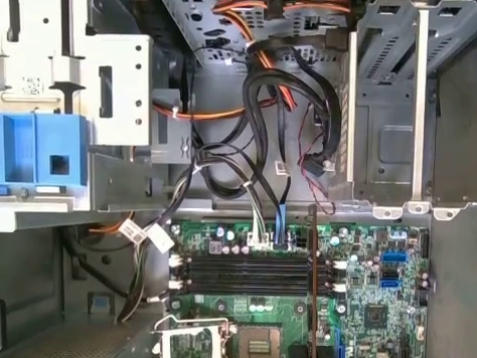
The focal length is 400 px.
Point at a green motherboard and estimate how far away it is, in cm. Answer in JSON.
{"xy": [373, 292], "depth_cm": 37.5}
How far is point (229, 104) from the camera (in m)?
0.37
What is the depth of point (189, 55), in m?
0.33
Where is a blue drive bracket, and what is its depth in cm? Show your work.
Location: (37, 150)
Edge pixels: (24, 114), (24, 184)
Apparent span = 184 - 114 = 70 px
True span ≈ 3.8 cm
Depth = focal length × true span / apparent span = 400 × 3.8 / 70 = 21.7 cm
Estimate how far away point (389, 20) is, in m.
0.24
